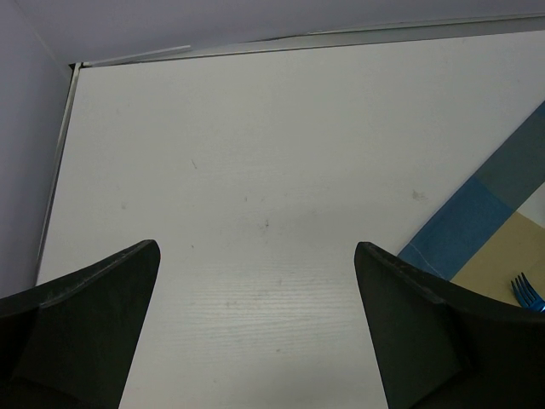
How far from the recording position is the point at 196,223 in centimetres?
42.2

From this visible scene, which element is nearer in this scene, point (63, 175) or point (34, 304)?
point (34, 304)

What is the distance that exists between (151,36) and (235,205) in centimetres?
32.2

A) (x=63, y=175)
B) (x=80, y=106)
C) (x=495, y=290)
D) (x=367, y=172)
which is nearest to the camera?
(x=495, y=290)

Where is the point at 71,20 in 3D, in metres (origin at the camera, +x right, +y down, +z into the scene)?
(-0.293, -0.280, 0.487)

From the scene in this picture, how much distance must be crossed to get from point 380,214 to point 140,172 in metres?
0.321

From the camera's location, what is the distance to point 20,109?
45.1cm

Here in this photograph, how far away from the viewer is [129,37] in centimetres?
52.3

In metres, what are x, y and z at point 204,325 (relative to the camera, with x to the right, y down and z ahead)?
(-0.073, 0.131, 0.377)

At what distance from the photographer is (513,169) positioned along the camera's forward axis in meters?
0.413

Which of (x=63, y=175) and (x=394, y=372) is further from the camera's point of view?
(x=63, y=175)

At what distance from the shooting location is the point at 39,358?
0.073m

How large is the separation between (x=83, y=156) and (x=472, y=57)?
23.07 inches

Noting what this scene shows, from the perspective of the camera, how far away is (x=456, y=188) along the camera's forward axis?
413mm

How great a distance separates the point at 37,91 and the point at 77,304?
53.3cm

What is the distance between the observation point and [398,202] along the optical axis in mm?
413

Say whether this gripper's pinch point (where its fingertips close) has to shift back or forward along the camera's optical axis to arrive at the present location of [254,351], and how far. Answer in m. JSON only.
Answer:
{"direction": "forward", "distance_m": 0.213}

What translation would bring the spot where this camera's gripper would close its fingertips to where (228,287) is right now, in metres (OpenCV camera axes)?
(-0.042, 0.074, 0.241)

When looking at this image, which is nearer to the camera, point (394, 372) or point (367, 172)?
point (394, 372)

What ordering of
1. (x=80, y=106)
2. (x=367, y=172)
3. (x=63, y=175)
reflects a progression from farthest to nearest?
(x=80, y=106) → (x=63, y=175) → (x=367, y=172)

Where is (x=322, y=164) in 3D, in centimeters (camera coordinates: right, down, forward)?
(7.0, -6.0, 44.0)

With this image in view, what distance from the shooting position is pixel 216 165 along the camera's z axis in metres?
0.451

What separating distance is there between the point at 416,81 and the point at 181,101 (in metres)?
0.345

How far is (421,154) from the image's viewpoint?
43.4cm

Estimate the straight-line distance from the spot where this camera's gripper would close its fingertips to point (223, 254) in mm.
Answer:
263

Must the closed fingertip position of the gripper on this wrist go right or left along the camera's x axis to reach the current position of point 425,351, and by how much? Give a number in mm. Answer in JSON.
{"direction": "right", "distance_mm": 45}

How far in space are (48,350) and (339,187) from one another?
38.2cm
